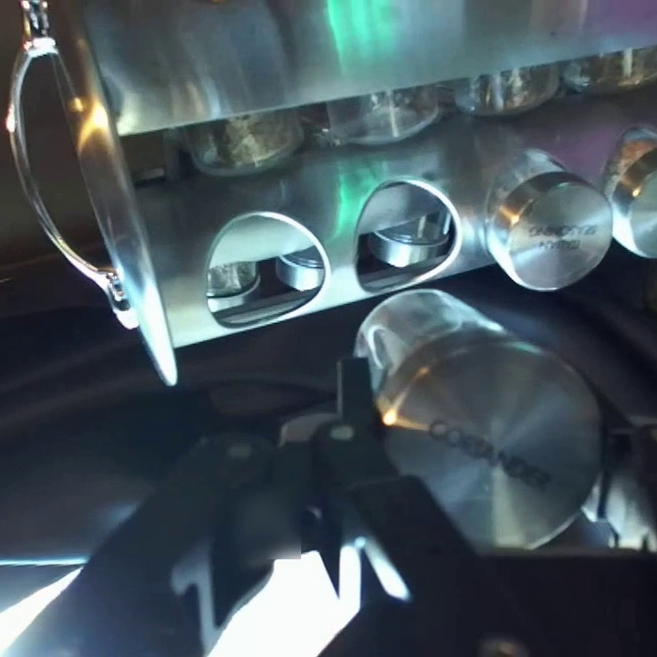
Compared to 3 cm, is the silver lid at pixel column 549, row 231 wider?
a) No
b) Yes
b) Yes
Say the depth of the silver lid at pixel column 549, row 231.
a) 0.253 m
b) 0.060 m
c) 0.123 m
a) 0.253 m
